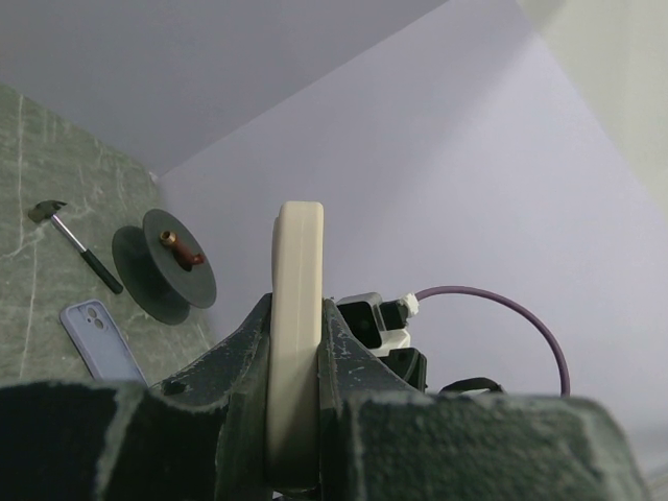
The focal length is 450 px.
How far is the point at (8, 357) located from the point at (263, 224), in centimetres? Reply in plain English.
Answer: That's roughly 58.2 centimeters.
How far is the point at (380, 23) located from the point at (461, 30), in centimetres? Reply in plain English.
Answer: That's roughly 17.7 centimeters.
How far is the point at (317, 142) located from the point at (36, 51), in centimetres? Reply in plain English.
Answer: That's roughly 53.2 centimeters.
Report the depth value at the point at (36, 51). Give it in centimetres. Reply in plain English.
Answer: The camera is 65.4 centimeters from the point at (36, 51).
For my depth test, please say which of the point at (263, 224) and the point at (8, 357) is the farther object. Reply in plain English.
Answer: The point at (263, 224) is further.
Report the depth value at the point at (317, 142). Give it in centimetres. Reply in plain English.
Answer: Maybe 99.0 centimeters.
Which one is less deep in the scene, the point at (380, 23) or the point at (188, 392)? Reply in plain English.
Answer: The point at (188, 392) is closest.
